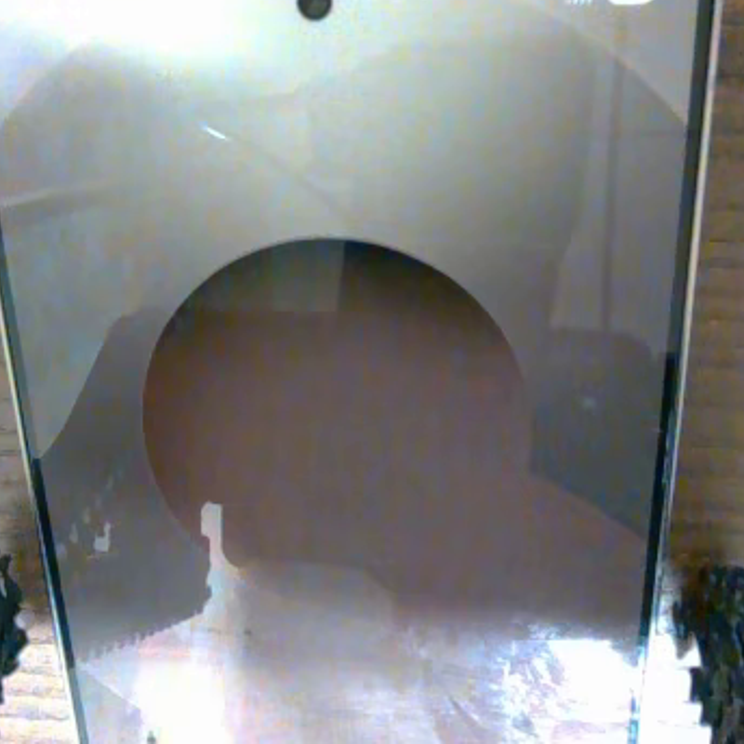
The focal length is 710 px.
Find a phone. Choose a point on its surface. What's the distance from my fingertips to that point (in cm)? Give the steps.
Where the fingertips would meet: at (361, 604), depth ≈ 9.5 cm
Phone: at (342, 171), depth ≈ 7.3 cm
Forward = object depth - fingertip depth = 7.3 - 9.5 = -2.2 cm
Right of the fingertips ≈ -0.2 cm
Down from the fingertips ≈ -5.3 cm
Straight-line distance = √(forward² + right² + down²) = √((-2.2)² + (-0.2)² + (-5.3)²) = 5.7 cm
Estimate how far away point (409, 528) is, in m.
0.085
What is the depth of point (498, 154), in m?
0.071
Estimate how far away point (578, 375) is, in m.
0.078
